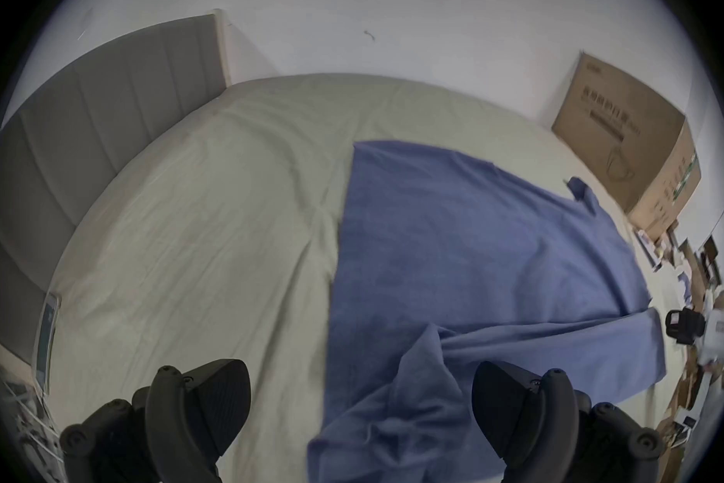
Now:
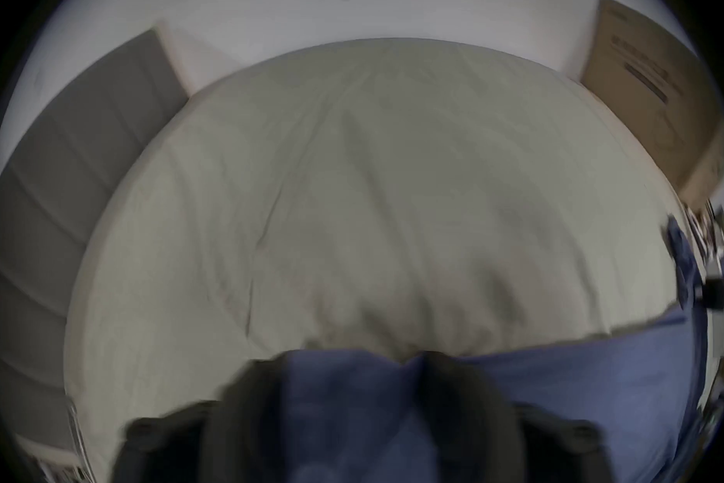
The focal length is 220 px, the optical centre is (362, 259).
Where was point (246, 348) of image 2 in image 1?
[329, 198]
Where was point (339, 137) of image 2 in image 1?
[374, 132]
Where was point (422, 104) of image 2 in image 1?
[419, 126]
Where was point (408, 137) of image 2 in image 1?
[410, 139]
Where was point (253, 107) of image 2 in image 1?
[308, 105]
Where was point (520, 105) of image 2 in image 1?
[479, 136]
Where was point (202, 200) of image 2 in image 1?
[285, 142]
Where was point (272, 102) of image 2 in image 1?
[323, 105]
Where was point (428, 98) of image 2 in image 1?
[422, 124]
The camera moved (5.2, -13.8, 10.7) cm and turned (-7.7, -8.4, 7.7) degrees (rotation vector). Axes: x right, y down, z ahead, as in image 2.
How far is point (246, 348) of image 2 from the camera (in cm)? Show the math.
In image 1: (329, 198)
Lens distortion: too large to triangulate
Estimated depth ≈ 10.5 cm
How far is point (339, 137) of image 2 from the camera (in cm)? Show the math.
In image 1: (374, 132)
Lens distortion: too large to triangulate
Estimated depth ≈ 17.0 cm
